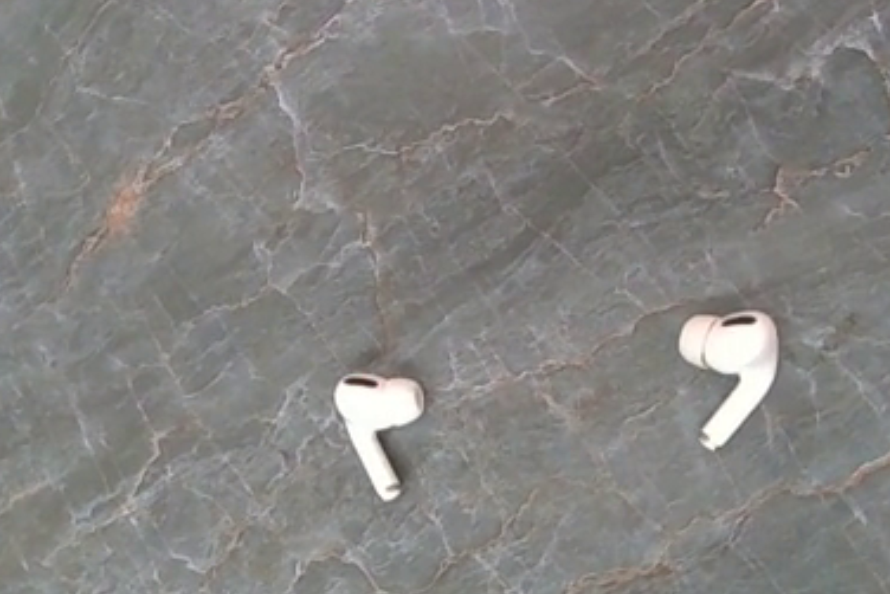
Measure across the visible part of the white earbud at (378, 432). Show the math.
Physical span ≈ 3.0 cm
Edge pixels: (378, 377), (378, 493)
Span in pixels = 493 − 377 = 116 px
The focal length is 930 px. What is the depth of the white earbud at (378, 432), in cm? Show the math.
Depth = focal length × physical span ÷ span in pixels = 930 × 3.0 ÷ 116 = 24.1 cm
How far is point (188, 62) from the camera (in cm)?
28.0
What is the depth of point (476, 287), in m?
0.244
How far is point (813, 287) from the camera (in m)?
0.218
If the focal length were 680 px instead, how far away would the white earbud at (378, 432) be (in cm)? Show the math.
Depth = focal length × physical span ÷ span in pixels = 680 × 3.0 ÷ 116 = 17.6 cm
